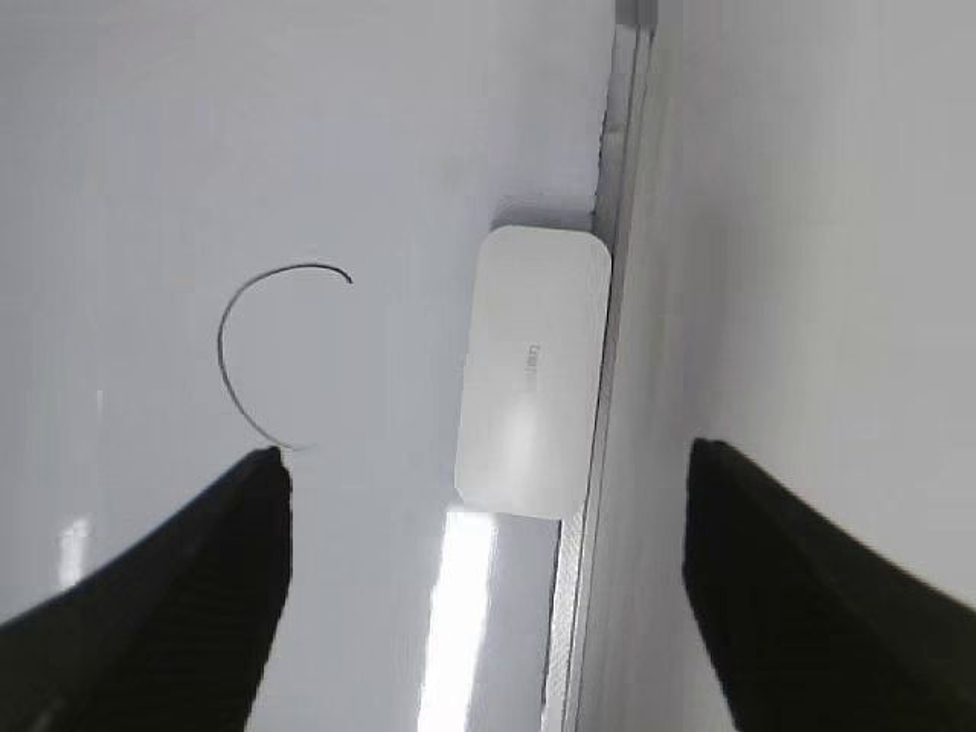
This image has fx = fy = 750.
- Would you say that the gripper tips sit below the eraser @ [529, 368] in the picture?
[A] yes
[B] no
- A
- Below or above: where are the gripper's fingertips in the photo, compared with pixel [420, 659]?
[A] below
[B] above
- B
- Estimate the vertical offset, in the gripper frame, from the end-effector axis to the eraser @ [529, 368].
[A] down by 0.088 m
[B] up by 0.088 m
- A
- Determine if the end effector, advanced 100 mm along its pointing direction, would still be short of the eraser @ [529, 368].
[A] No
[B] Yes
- B
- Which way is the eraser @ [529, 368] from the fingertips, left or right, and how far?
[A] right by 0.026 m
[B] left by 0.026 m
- A
